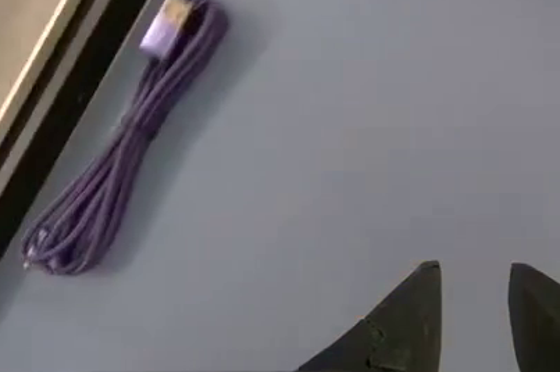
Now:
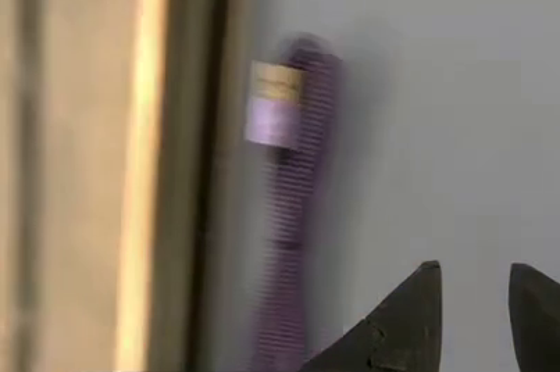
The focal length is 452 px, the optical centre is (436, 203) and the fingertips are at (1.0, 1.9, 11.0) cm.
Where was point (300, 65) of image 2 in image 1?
[192, 7]
